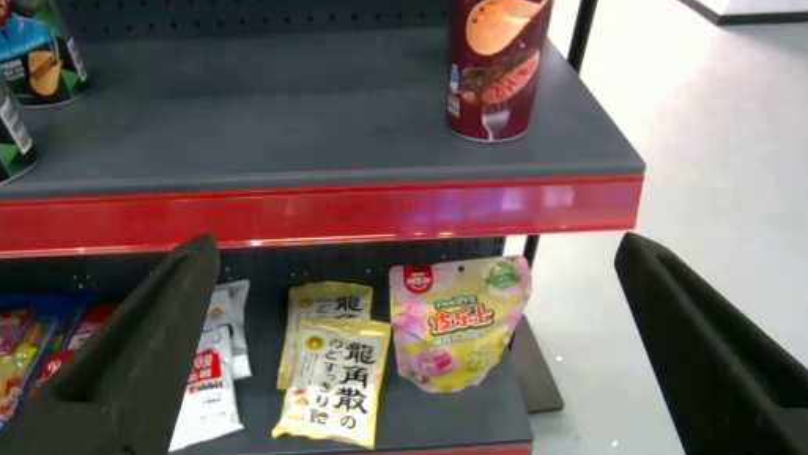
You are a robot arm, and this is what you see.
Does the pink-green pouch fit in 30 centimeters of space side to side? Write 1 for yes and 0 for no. 1
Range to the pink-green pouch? I'd estimate 67.6 centimeters.
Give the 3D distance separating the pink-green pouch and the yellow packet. Straight line: 20.4 centimeters.
